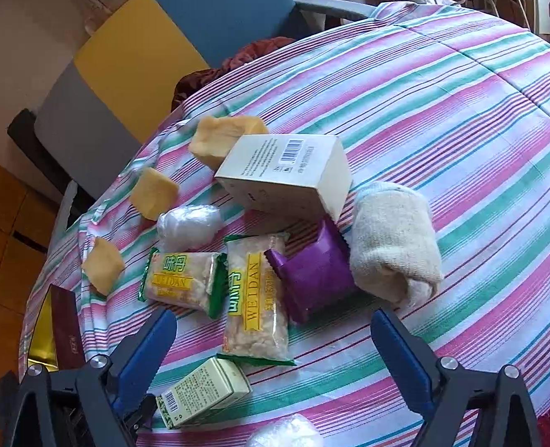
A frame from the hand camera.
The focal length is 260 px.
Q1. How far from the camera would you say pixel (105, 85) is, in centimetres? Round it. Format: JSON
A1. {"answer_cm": 67}

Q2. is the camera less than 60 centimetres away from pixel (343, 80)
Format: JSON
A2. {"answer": true}

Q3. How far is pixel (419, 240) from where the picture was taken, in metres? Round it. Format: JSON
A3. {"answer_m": 0.13}

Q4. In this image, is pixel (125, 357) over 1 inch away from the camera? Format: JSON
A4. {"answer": true}

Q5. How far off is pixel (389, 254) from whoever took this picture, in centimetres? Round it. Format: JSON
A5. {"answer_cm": 13}

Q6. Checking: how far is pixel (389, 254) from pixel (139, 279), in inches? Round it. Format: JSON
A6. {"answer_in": 11}

